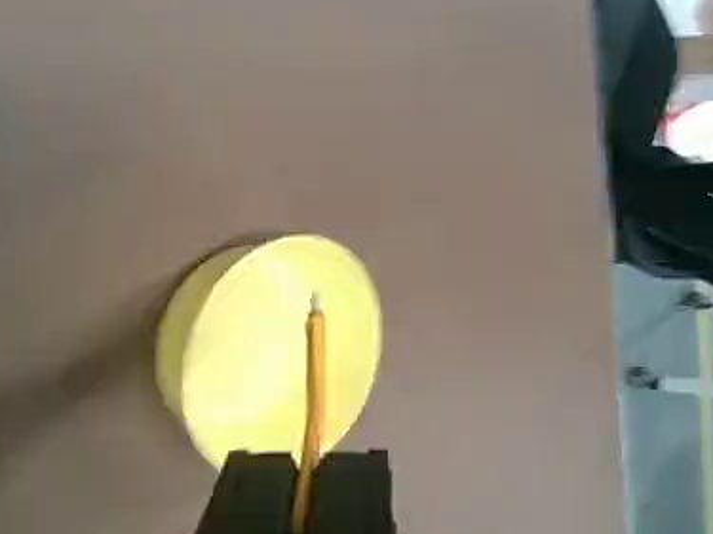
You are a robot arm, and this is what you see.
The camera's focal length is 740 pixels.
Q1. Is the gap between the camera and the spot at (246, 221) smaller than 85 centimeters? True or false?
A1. true

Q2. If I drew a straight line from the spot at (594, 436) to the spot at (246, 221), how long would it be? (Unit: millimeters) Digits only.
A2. 456

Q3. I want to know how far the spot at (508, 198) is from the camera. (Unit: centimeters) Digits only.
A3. 53.4

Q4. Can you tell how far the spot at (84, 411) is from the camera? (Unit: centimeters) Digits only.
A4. 33.0

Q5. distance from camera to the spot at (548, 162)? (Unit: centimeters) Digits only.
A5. 56.4

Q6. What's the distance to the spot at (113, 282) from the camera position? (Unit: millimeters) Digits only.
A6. 330

